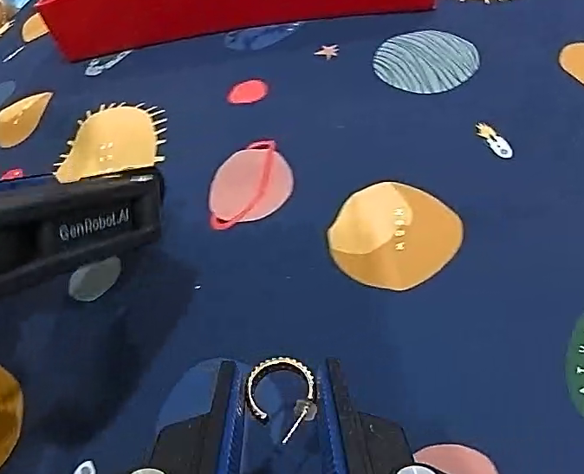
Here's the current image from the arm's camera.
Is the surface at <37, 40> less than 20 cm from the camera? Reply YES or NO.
NO
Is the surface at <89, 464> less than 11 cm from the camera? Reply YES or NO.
NO
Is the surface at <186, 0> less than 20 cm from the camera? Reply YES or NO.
NO
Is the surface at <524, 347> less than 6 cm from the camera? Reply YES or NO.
NO
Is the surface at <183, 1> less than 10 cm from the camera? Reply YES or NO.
NO
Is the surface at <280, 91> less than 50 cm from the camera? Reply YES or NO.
YES
